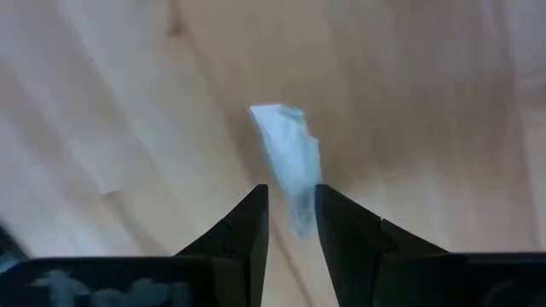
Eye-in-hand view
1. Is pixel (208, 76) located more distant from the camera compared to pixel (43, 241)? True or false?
False
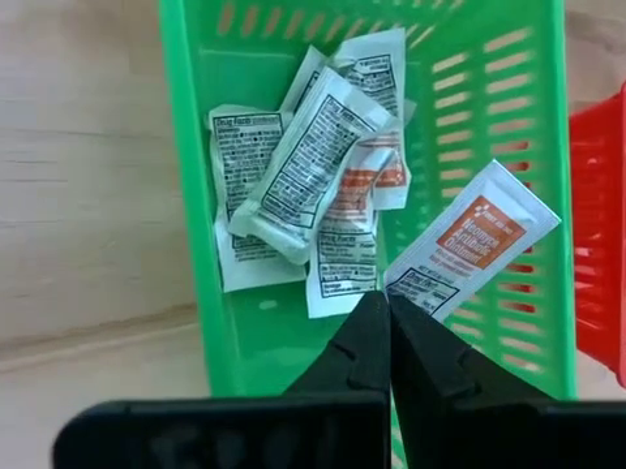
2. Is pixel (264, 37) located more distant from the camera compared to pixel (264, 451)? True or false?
True
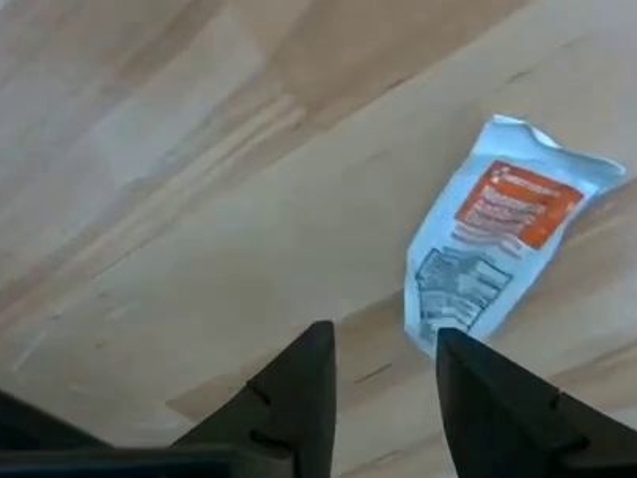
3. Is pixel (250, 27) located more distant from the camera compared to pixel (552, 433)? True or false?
True
